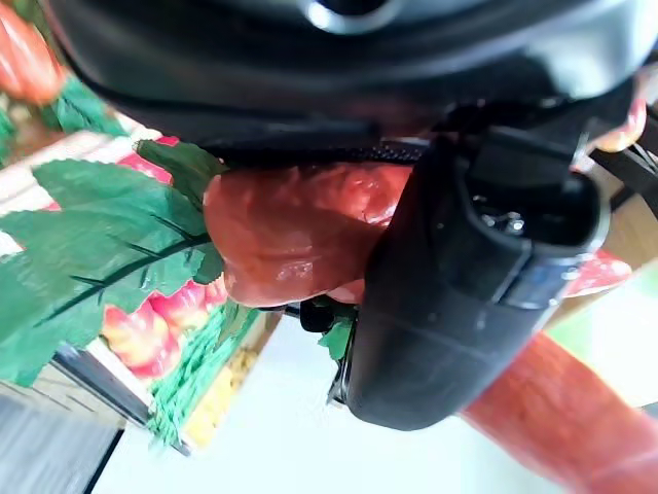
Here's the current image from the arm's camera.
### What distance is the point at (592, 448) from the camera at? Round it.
around 9 centimetres

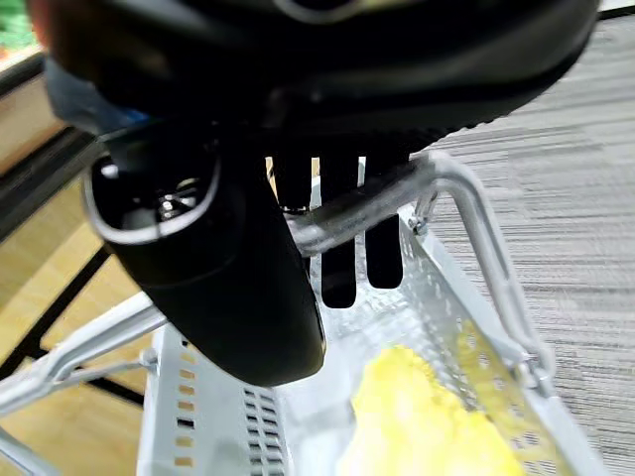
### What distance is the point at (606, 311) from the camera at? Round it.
around 57 centimetres

